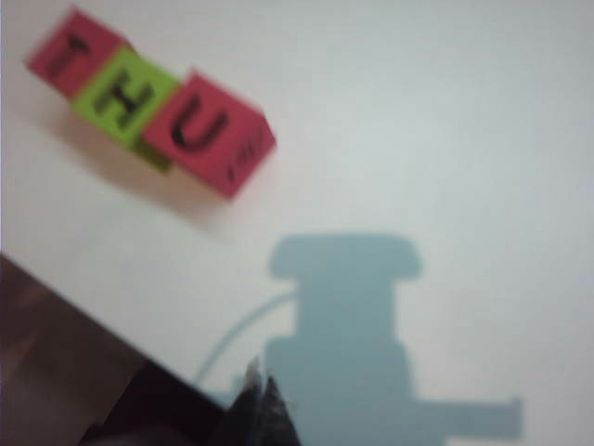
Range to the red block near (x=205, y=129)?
0.229 m
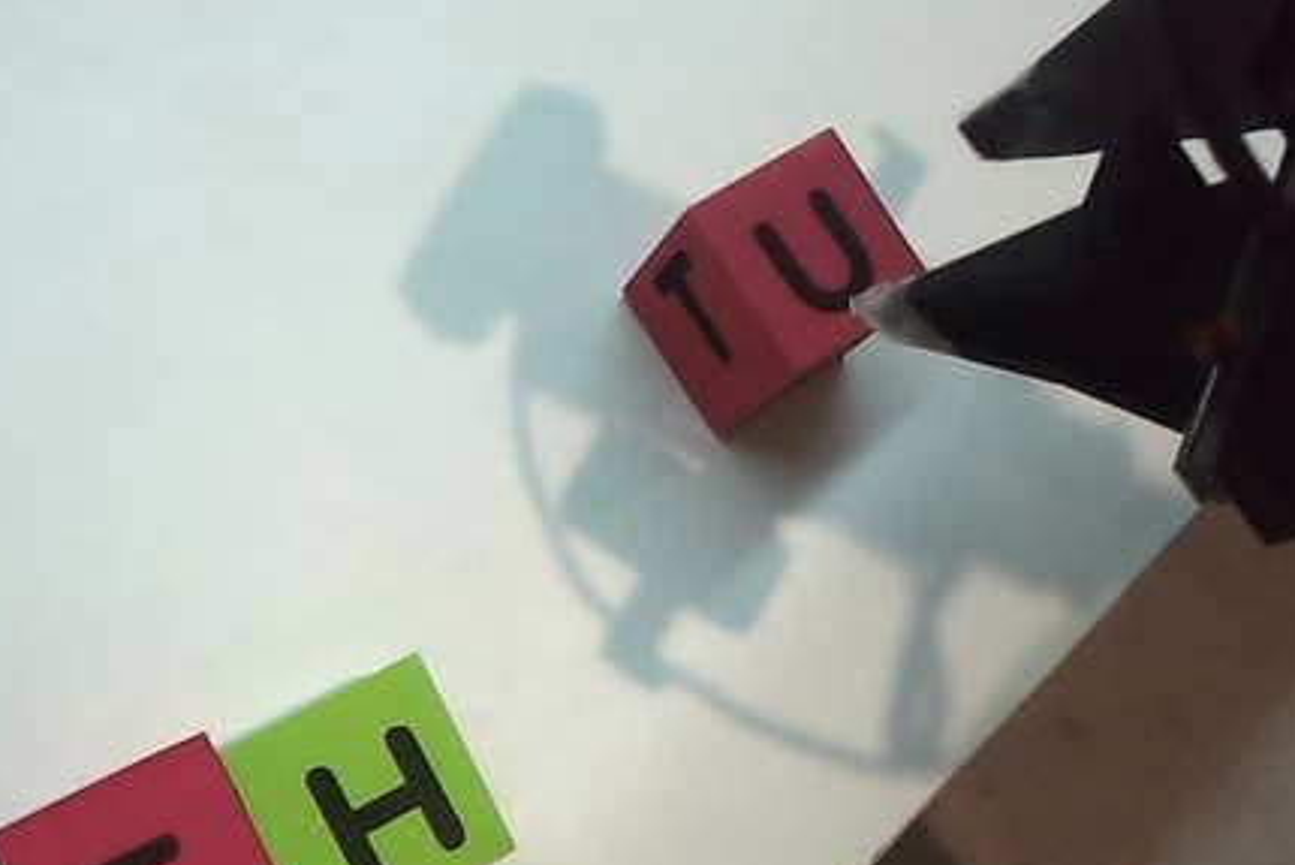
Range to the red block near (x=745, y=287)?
0.350 m
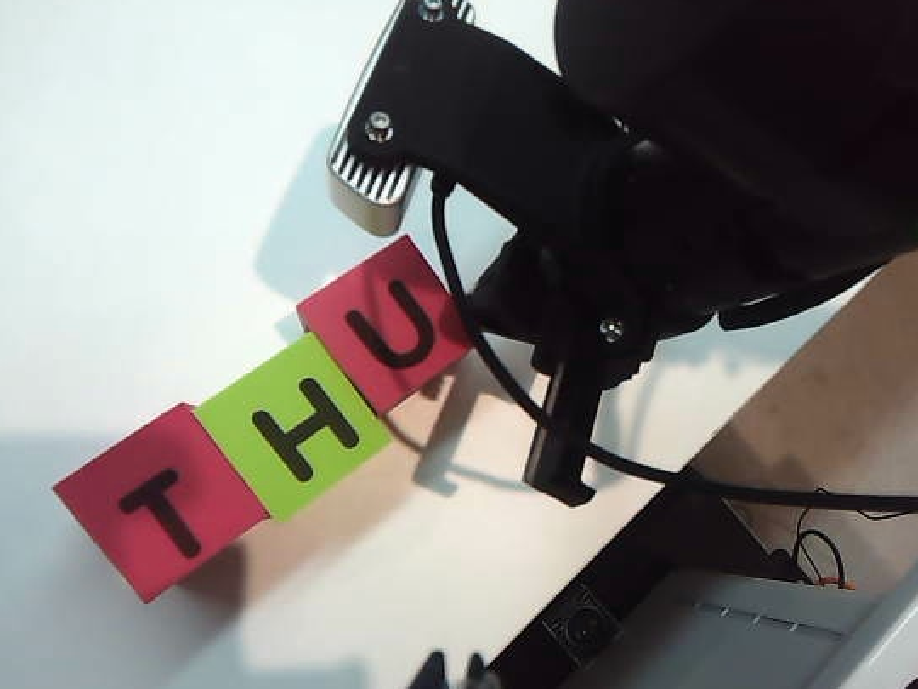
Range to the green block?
0.285 m
